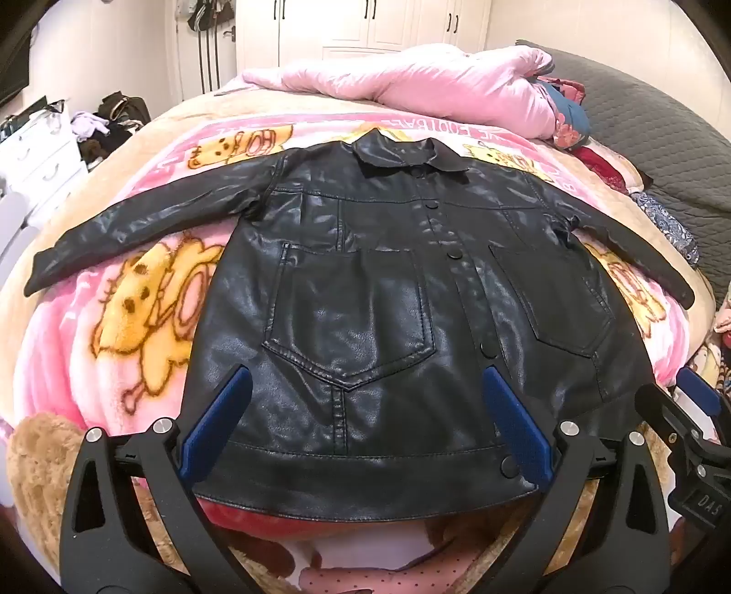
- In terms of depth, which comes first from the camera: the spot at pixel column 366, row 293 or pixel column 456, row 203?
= spot at pixel column 366, row 293
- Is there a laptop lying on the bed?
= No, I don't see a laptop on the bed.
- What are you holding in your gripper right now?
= Nothing that I can see.
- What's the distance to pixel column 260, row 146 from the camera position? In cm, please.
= 47.7
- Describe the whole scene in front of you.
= A black, leather-look jacket is spread out on a bed, on top of a pink blanket with yellow cartoon animals. A rolled-up pink quilt lies further back, near a grey quilted headboard with some clothes beside it. White cupboards stand along the far wall, and a white chest of drawers is on the left.
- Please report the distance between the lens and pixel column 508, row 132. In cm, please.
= 71.7
